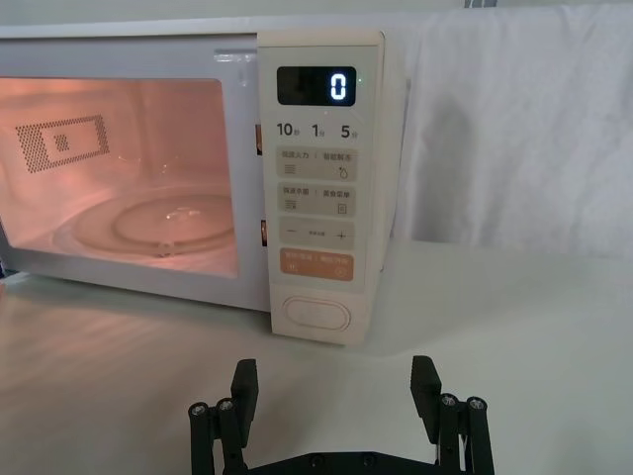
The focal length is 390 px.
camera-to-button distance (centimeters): 32.4
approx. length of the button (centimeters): 5.6
